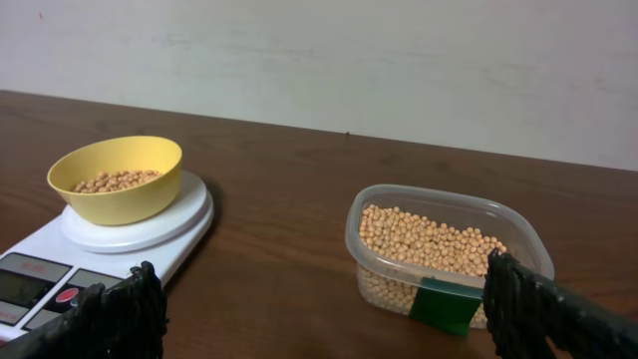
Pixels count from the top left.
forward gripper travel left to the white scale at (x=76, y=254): 16.4 cm
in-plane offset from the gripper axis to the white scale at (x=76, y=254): 22.1 cm to the left, then 11.5 cm down
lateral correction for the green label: 10.0 cm to the right
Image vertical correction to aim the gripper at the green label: Down
